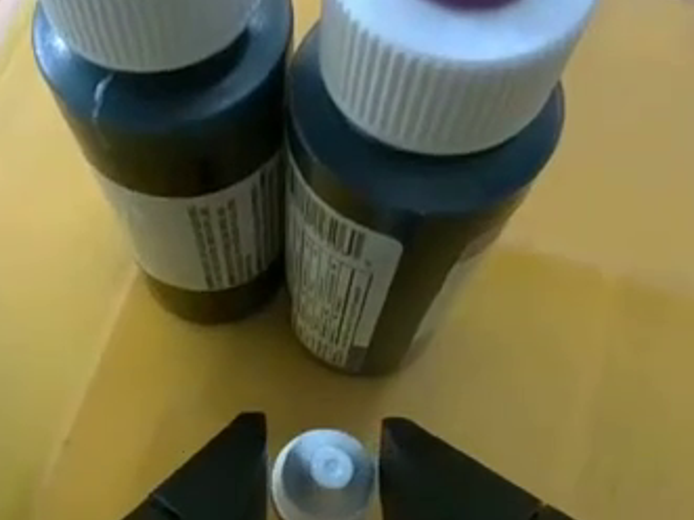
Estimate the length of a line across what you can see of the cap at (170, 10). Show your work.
Real size ≈ 2.3 cm
Opposite edges: (42, 10), (252, 10)
Size in pixels = 252 - 42 = 210 px
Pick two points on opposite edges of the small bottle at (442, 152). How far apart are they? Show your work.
Real size ≈ 3.1 cm
Opposite edges: (290, 111), (534, 178)
Size in pixels = √((534 - 290)² + (178 - 111)²) = 253 px
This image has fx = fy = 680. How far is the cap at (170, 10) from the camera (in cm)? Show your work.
Depth = focal length × real size / size in pixels = 680 × 2.3 / 210 = 7.4 cm
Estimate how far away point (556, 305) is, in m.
0.157
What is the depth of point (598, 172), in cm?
16.8
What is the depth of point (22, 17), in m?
0.186
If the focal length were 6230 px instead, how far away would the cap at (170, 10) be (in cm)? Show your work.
Depth = focal length × real size / size in pixels = 6230 × 2.3 / 210 = 68.2 cm
